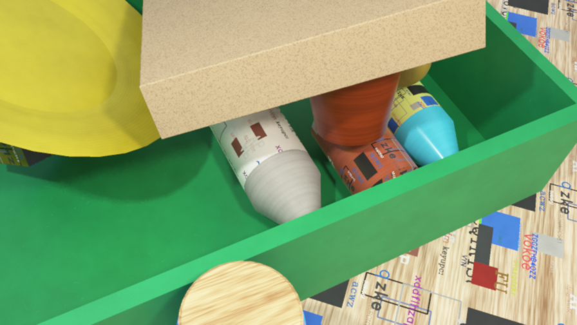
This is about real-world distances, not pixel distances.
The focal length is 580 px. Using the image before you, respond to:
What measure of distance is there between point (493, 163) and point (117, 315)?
11.78 inches

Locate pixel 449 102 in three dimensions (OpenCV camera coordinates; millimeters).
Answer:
(175, -66, 635)

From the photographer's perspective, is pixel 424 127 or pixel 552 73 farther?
pixel 424 127

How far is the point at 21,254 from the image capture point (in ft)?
1.648

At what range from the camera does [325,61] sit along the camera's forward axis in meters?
0.385

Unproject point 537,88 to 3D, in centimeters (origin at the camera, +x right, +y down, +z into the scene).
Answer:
(22.0, -6.5, 51.6)

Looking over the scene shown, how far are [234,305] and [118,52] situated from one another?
28.3cm

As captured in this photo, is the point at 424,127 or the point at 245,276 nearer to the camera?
the point at 245,276

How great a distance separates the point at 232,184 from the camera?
1.826ft

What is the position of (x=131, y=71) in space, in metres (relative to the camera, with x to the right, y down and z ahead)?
(-0.138, -0.079, 0.510)

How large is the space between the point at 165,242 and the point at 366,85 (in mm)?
224

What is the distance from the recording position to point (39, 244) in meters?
0.509

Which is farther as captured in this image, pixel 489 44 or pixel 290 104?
pixel 290 104

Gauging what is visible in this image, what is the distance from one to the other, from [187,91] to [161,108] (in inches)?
0.81

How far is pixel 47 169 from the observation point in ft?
1.823

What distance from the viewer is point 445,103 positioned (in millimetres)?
634

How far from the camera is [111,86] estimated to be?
19.16 inches

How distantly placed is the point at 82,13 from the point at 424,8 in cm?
31.6

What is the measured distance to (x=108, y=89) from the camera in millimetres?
482

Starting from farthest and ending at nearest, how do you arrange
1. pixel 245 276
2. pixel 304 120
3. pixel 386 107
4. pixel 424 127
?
pixel 304 120
pixel 424 127
pixel 386 107
pixel 245 276

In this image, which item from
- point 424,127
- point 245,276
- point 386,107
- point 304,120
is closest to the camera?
point 245,276

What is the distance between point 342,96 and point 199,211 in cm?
17.8

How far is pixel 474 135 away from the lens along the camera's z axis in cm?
60.9
